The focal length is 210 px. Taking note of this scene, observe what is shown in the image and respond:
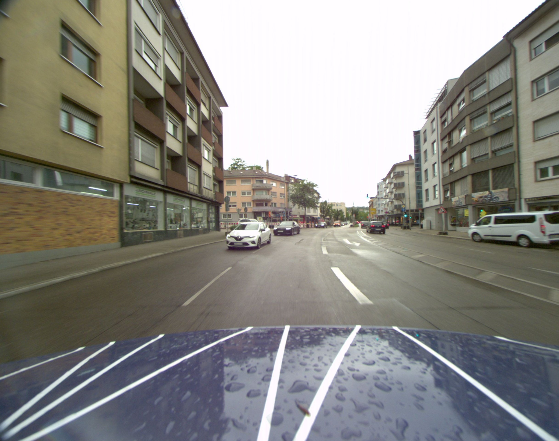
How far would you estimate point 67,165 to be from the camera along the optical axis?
818 centimetres

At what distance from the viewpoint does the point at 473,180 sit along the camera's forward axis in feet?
62.6

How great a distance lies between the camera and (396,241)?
1502 cm

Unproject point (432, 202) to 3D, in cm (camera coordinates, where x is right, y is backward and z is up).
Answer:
(2206, -2924, 256)

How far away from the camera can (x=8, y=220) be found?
6850mm

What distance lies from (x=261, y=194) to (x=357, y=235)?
32470 mm

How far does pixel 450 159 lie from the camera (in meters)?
23.5

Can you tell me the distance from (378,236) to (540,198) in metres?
11.0

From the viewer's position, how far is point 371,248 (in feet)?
37.4

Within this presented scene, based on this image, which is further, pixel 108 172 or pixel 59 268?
pixel 108 172

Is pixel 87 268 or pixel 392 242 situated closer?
pixel 87 268

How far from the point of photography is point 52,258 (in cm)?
801

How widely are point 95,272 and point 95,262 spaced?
197 cm

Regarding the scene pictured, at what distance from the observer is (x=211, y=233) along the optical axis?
22.6 m

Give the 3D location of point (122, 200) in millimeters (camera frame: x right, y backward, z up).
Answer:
(-8140, -11263, 1049)

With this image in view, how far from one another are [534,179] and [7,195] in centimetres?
2778

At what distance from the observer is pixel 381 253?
31.5 feet

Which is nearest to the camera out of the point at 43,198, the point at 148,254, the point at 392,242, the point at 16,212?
the point at 16,212

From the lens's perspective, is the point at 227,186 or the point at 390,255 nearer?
the point at 390,255

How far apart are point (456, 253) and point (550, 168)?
12.0 meters

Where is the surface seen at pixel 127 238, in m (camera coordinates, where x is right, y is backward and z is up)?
(-8.01, -11.47, -0.95)

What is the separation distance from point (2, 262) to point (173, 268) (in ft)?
15.5

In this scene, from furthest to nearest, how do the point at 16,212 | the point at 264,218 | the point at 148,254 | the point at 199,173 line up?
the point at 264,218 → the point at 199,173 → the point at 148,254 → the point at 16,212
